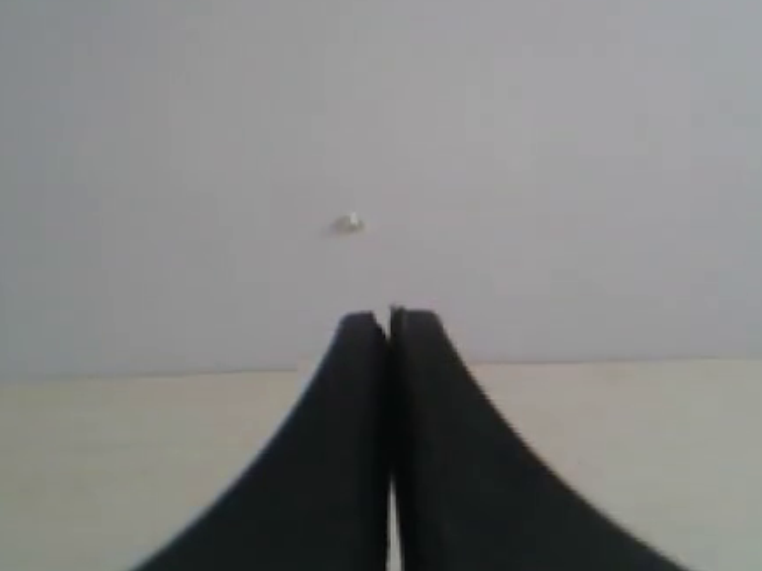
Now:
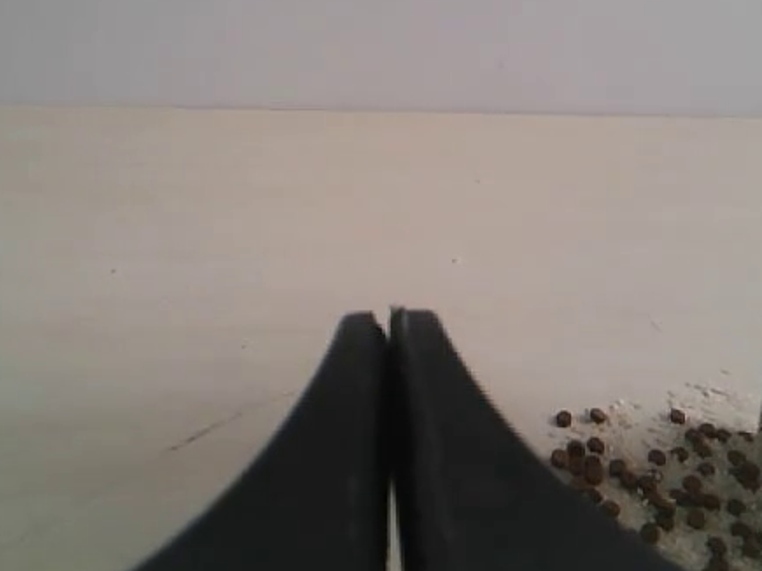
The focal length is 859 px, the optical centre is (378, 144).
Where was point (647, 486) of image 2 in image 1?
out of view
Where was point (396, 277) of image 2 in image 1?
hidden
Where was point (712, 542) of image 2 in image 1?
out of view
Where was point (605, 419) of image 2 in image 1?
out of view
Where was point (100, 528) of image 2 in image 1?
out of view
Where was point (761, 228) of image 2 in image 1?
[696, 495]
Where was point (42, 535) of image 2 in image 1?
out of view
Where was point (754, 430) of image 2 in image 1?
out of view
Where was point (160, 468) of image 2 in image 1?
out of view
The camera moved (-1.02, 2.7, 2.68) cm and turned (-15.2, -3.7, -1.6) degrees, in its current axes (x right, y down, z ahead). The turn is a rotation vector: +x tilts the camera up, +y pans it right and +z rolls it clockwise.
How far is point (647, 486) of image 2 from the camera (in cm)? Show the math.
Same point in image 1: out of view, so can't triangulate
Estimated depth ~ 37.7 cm
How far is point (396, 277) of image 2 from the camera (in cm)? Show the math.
Same point in image 1: hidden, so can't triangulate
Estimated depth ~ 50.5 cm
